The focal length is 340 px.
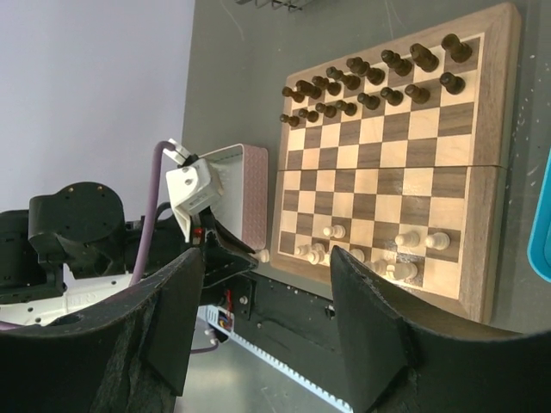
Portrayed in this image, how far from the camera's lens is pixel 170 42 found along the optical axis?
0.839 m

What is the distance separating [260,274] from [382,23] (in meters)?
0.401

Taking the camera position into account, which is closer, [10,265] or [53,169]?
[10,265]

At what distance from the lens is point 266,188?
0.558 metres

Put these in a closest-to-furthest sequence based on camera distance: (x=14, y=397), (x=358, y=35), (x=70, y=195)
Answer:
(x=14, y=397)
(x=70, y=195)
(x=358, y=35)

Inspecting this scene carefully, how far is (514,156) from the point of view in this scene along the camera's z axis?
297mm

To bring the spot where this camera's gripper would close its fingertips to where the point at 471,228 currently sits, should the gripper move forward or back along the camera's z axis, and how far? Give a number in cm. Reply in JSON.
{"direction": "forward", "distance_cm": 14.9}

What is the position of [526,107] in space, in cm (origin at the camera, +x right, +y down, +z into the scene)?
(22.0, -8.9, 29.3)

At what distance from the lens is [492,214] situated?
287 millimetres

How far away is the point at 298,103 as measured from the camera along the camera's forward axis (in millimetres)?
481

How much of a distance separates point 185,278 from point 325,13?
19.29 inches

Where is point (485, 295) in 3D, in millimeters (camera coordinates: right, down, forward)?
(182, 75, 289)

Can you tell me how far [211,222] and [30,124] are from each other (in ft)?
1.857

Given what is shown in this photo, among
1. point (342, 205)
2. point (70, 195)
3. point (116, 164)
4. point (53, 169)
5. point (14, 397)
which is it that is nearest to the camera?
point (14, 397)

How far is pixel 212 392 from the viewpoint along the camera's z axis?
0.644 m

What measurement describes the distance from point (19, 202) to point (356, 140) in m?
0.673

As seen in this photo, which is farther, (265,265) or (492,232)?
(265,265)

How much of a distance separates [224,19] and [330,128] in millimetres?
444

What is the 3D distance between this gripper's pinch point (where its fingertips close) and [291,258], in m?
0.329

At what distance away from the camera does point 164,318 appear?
0.093m

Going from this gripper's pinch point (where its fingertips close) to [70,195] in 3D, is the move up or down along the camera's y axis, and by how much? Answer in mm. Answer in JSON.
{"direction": "up", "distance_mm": 32}

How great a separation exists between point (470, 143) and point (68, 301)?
42.6cm

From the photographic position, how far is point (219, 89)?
70.0 centimetres

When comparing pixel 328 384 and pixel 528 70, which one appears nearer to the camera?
pixel 528 70

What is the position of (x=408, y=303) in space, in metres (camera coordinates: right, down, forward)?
(0.035, 0.025, 0.089)

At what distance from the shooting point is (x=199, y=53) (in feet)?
2.592

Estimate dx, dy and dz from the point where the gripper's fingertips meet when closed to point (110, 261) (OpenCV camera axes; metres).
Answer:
(-0.154, 0.030, 0.172)
